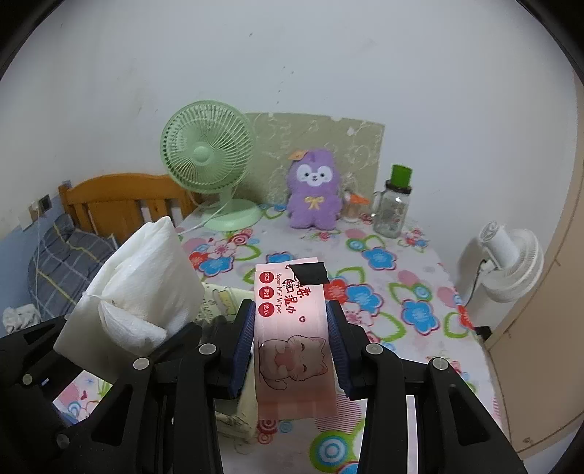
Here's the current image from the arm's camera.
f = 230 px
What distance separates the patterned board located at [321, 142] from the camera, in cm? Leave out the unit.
58.3
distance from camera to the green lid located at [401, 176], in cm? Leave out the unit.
47.6
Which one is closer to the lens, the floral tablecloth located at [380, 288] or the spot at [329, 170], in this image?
floral tablecloth located at [380, 288]
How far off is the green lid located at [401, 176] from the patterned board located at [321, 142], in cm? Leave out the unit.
24.5
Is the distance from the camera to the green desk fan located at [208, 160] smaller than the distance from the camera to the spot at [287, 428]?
no
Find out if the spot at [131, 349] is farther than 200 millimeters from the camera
no
